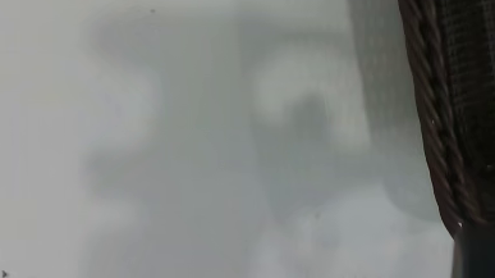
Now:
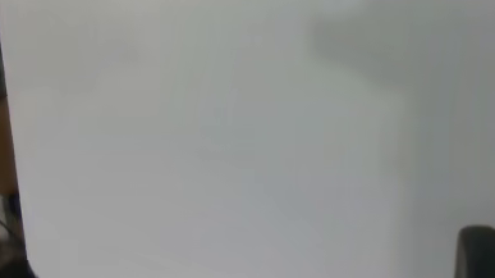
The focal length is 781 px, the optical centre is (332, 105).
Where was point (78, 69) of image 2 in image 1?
out of view
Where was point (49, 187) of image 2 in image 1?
out of view
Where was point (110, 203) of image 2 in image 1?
out of view
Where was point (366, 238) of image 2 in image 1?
out of view
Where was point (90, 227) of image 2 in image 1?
out of view
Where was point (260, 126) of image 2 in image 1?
out of view
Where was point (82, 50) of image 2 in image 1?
out of view
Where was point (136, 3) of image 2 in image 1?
out of view
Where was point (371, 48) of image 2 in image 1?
out of view
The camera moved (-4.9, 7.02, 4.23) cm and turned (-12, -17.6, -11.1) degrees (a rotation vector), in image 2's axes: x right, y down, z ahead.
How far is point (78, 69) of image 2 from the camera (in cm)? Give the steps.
Match in image 1: out of view, so can't triangulate
Depth ≈ 48.3 cm
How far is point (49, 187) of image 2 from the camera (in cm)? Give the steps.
Match in image 1: out of view, so can't triangulate
Depth ≈ 50.5 cm
